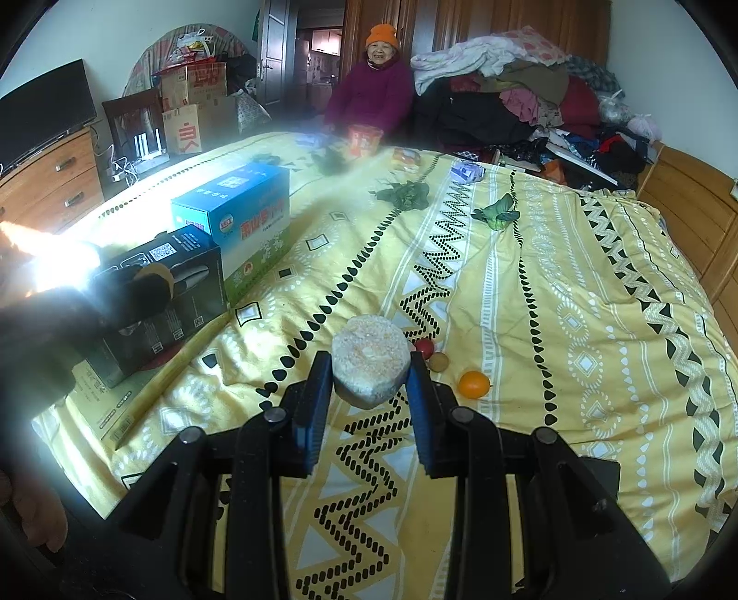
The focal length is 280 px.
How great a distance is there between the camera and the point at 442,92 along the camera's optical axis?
1171 millimetres

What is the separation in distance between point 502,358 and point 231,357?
1.111ft

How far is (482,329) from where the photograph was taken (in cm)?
37.4

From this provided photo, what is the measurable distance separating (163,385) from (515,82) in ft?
5.464

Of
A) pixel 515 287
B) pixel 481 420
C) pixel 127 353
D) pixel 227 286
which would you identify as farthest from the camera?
pixel 515 287

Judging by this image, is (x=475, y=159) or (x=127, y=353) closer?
(x=127, y=353)

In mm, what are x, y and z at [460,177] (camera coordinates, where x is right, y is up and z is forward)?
(336, 404, 891)

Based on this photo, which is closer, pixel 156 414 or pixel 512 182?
pixel 156 414

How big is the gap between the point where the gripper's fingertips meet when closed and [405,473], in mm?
172

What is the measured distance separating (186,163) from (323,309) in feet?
2.864

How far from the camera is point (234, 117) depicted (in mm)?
1537

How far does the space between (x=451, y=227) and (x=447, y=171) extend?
0.448 meters

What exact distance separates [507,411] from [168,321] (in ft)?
1.265

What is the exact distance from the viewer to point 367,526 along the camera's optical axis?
180 millimetres

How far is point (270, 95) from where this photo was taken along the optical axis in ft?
6.262

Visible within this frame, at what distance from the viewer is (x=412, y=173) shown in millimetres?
854

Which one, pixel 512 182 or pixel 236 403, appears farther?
pixel 512 182

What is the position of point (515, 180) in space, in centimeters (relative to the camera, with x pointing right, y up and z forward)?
(60.7, 45.2, 95.7)

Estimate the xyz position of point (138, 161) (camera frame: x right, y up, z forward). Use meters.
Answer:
(-1.273, 0.745, 1.086)

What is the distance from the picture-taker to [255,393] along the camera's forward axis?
0.273 meters

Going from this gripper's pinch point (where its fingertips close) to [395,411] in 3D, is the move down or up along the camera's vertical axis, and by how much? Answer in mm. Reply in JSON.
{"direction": "down", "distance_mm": 86}

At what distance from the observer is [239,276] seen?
366 mm

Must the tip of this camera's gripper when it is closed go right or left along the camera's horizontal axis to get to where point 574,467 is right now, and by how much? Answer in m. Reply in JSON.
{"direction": "right", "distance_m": 0.052}

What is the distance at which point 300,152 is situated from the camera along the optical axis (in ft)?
3.015

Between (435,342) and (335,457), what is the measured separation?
0.658ft

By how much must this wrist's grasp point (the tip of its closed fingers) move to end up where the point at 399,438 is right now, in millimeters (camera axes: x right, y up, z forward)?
(34, -108, 125)

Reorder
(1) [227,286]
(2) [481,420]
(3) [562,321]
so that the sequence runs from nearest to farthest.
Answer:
1. (2) [481,420]
2. (1) [227,286]
3. (3) [562,321]
